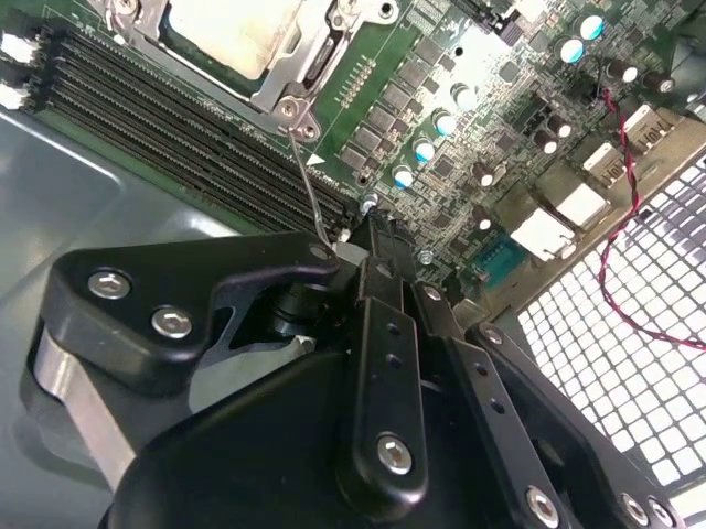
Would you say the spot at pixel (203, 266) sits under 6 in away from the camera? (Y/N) Y
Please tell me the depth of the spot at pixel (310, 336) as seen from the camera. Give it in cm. roughly 11.1 cm
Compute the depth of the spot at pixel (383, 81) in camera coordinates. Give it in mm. roughly 176 mm
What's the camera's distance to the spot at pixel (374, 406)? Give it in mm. roughly 69 mm
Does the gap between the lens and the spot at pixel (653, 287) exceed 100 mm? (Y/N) Y
